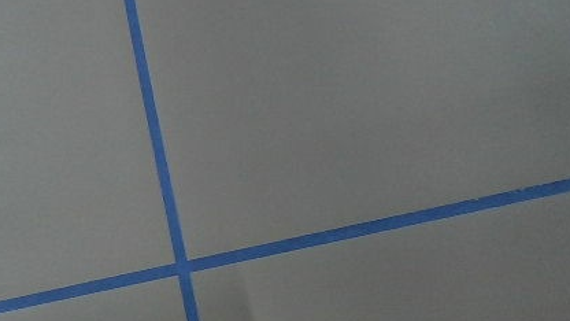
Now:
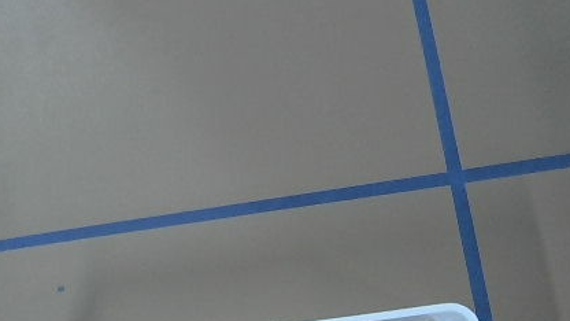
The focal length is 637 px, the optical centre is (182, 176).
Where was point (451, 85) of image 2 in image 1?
[178, 184]
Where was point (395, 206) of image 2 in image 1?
[132, 297]
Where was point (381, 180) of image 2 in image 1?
[121, 273]
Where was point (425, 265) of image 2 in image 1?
out of view
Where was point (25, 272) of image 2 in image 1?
out of view
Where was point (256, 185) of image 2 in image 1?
[14, 283]
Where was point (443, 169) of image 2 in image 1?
[172, 260]
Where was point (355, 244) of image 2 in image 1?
out of view
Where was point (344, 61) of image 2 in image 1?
[90, 164]
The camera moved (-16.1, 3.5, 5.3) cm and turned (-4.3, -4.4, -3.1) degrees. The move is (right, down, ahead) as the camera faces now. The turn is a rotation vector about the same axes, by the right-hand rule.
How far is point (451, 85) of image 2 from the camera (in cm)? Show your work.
Match in image 1: (178, 184)
Lens distortion: small
Corrected for the turn = (178, 184) rotated by (4.3, 4.4, 3.1) degrees = (228, 137)
Parallax in x = 228 - 451 = -223 px
Pixels from centre = 228 - 182 = 46 px
Depth = (focal length * move right - pixels from centre * move ahead) / parallax = (637 * (-16.1) - 46 * 5.3) / (-223) = (-10255.7 - 243.8) / (-223) = -10499.5 / (-223) = 47.1 cm
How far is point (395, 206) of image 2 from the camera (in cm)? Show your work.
Match in image 1: (132, 297)
Lens distortion: small
Corrected for the turn = (132, 297) rotated by (4.3, 4.4, 3.1) degrees = (176, 246)
Parallax in x = 176 - 395 = -219 px
Pixels from centre = 176 - 182 = -6 px
Depth = (focal length * move right - pixels from centre * move ahead) / parallax = (637 * (-16.1) - (-6) * 5.3) / (-219) = (-10255.7 - (-31.8)) / (-219) = -10223.9 / (-219) = 46.7 cm
